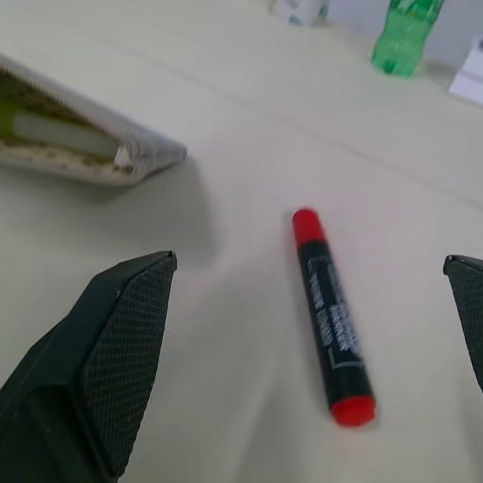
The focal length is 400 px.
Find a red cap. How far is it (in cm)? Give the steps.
Location: (308, 228)
Edges: (294, 230), (320, 223)
Size in the image = √((320 − 294)² + (230 − 223)²) = 27 px
Physical size ≈ 1.5 cm
Depth = focal length × physical size / size in the image = 400 × 1.5 / 27 = 22.2 cm
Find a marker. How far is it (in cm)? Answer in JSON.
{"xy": [348, 391], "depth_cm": 14.6}
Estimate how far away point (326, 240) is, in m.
0.214
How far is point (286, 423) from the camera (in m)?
0.148
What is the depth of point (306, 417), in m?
0.152
